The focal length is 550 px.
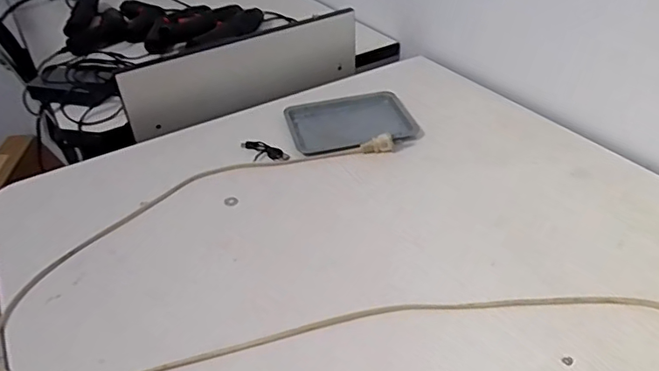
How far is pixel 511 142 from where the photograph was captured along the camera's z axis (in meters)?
0.70

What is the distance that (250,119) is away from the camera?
2.539ft

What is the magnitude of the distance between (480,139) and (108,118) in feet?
1.79

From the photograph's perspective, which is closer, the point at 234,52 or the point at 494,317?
the point at 494,317

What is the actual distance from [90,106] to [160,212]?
286 mm

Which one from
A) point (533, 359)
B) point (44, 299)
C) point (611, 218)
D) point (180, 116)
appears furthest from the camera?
point (180, 116)

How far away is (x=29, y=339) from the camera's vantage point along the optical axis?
537 millimetres

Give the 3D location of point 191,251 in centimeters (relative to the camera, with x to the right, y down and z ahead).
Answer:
(-15.8, 7.6, 62.8)

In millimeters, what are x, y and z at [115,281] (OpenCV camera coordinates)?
(-232, 104, 593)

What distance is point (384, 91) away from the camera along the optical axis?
0.81m

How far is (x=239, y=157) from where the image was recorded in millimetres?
721

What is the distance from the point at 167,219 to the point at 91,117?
0.28 meters

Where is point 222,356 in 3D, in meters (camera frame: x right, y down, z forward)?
(-0.092, 0.147, 0.470)

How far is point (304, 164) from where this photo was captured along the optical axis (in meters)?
0.70

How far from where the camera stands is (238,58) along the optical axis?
84.5 centimetres

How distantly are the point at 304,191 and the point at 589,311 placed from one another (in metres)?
0.33

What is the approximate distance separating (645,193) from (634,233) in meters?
0.06

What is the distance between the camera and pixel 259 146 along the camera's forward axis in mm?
720

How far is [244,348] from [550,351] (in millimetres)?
259

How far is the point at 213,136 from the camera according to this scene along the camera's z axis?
0.77m

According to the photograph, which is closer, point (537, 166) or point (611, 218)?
point (611, 218)

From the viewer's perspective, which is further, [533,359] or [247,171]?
[247,171]

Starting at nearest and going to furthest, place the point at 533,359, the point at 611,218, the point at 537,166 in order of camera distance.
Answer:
the point at 533,359
the point at 611,218
the point at 537,166
